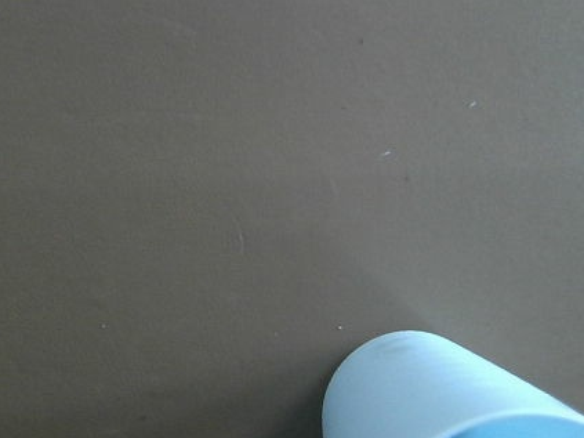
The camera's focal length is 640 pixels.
What's the z-distance of the surface at column 174, row 286 from the camera? Roughly is fine. Answer in a sentence.
The range from the camera to the surface at column 174, row 286 is 21cm.
what is distance of the surface at column 329, row 326 to the camera
Roughly is fine. Answer in a sentence.
The estimated depth of the surface at column 329, row 326 from the camera is 22cm.
Could you estimate how far the surface at column 43, row 2 is from the camera? Roughly is fine. Answer in a sentence.
By my estimate, the surface at column 43, row 2 is 19cm from the camera.
What depth would a depth sensor at the camera report for the surface at column 267, row 296? Roughly is fine. Answer in a sentence.
The surface at column 267, row 296 has a depth from the camera of 21cm.
